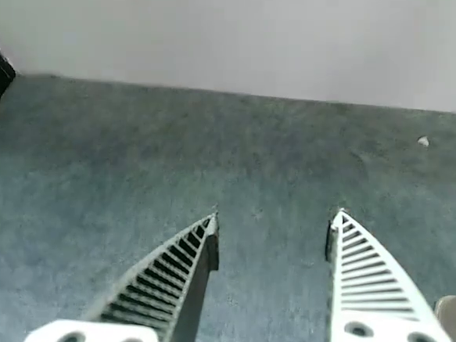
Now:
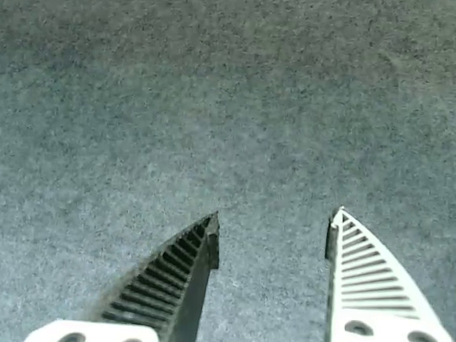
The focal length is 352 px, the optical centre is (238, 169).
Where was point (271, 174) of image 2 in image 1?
[267, 250]
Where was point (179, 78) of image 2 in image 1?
[192, 172]
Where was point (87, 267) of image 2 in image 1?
hidden
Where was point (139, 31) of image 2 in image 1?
[162, 136]
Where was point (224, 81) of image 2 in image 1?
[228, 174]
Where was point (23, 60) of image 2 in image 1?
[67, 158]
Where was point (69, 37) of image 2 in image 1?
[107, 141]
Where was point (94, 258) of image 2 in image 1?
hidden
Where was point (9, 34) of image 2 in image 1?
[59, 138]
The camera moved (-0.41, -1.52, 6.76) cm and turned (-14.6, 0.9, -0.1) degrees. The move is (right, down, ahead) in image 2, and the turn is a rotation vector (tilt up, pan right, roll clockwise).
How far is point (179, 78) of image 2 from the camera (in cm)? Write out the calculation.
Match in image 1: (192, 172)
Lens distortion: small
Corrected for the turn = (192, 172) rotated by (14.6, -0.9, 0.1) degrees = (185, 80)
Parallax in x = 185 - 179 = 6 px, too small to triangulate
Depth ≈ 33.0 cm
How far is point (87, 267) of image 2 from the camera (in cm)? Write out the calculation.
Match in image 1: hidden, so can't triangulate
Depth ≈ 29.1 cm
